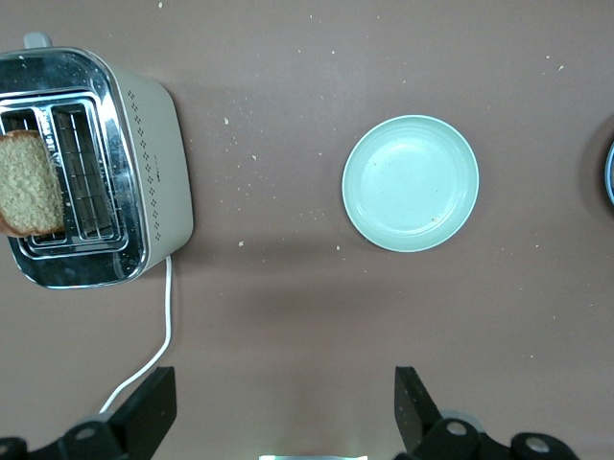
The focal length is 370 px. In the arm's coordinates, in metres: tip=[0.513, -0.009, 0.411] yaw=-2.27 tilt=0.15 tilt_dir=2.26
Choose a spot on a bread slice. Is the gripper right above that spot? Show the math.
Bread slice: pixel (31, 194)
Going straight down, the gripper lands at: (310, 210)
Gap right in the picture ≈ -0.279 m
Gap up in the picture ≈ 0.055 m
Picture right, in the arm's axes = (cos(yaw), sin(yaw)) = (cos(-2.27), sin(-2.27)) = (-0.644, -0.765)
Picture up, in the arm's axes = (-sin(yaw), cos(yaw)) = (0.765, -0.644)
Move = gap right × picture right + gap up × picture up = -0.279 × (-0.644, -0.765) + 0.055 × (0.765, -0.644) = (0.222, 0.178) m
New position = tip + move = (0.513, -0.009) + (0.222, 0.178) = (0.735, 0.169) m
Length of the move = √(0.222² + 0.178²) = 0.285 m
Lined up (within 0.02 m)? 0.285 ≥ 0.02, so no
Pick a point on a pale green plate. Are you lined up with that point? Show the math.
Pale green plate: pixel (410, 186)
Going straight down, the gripper lands at: (310, 210)
Gap right in the picture ≈ 0.149 m
Gap up in the picture ≈ 0.035 m
Picture right, in the arm's axes = (cos(yaw), sin(yaw)) = (cos(-2.27), sin(-2.27)) = (-0.644, -0.765)
Picture up, in the arm's axes = (-sin(yaw), cos(yaw)) = (0.765, -0.644)
Move = gap right × picture right + gap up × picture up = 0.149 × (-0.644, -0.765) + 0.035 × (0.765, -0.644) = (-0.069, -0.137) m
New position = tip + move = (0.513, -0.009) + (-0.069, -0.137) = (0.444, -0.146) m
Length of the move = √((-0.069)² + (-0.137)²) = 0.153 m
Lined up (within 0.02 m)? 0.153 ≥ 0.02, so no
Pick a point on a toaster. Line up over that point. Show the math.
Toaster: pixel (106, 122)
Going straight down, the gripper lands at: (310, 210)
Gap right in the picture ≈ -0.199 m
Gap up in the picture ≈ 0.125 m
Picture right, in the arm's axes = (cos(yaw), sin(yaw)) = (cos(-2.27), sin(-2.27)) = (-0.644, -0.765)
Picture up, in the arm's axes = (-sin(yaw), cos(yaw)) = (0.765, -0.644)
Move = gap right × picture right + gap up × picture up = -0.199 × (-0.644, -0.765) + 0.125 × (0.765, -0.644) = (0.224, 0.072) m
New position = tip + move = (0.513, -0.009) + (0.224, 0.072) = (0.737, 0.063) m
Length of the move = √(0.224² + 0.072²) = 0.235 m
Lined up before moving (within 0.02 m)? 0.235 ≥ 0.02, so no
